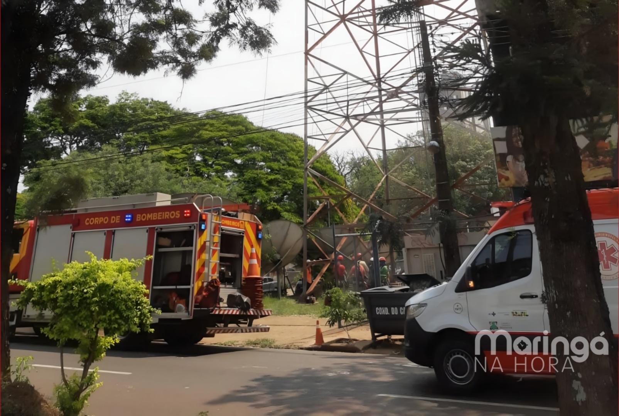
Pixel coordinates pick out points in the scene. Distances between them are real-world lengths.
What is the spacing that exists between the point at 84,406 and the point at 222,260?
702 cm

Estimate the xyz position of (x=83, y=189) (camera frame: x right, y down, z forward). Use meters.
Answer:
(-2.94, -0.24, 6.69)

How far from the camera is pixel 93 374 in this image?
5.24 m

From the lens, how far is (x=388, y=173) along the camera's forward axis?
20.1 meters

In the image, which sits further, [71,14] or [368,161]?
[368,161]

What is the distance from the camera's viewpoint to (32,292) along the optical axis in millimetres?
5203

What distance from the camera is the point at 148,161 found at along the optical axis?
2905cm

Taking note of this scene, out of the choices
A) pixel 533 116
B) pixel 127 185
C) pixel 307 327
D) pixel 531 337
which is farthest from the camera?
pixel 127 185

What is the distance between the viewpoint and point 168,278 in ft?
37.3

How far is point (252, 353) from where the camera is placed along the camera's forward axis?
36.6 ft

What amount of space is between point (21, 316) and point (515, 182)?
12.6m

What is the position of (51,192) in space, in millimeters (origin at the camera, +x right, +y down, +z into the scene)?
(-3255, -197, 6504)

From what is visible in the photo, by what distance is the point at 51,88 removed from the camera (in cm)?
677

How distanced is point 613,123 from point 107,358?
9.69m

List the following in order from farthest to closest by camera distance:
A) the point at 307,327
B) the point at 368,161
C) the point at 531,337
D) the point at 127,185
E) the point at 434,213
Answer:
the point at 368,161 > the point at 127,185 > the point at 307,327 > the point at 434,213 > the point at 531,337

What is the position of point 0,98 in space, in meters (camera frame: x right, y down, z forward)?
(-3.16, -1.12, 5.26)

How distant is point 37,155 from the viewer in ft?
46.0

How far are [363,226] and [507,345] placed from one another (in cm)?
1062

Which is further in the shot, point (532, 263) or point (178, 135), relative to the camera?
point (178, 135)

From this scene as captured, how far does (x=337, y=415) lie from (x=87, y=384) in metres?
2.71

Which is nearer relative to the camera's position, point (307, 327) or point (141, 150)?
point (307, 327)

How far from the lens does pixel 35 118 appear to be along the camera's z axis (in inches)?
1027

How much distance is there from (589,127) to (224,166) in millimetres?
29318
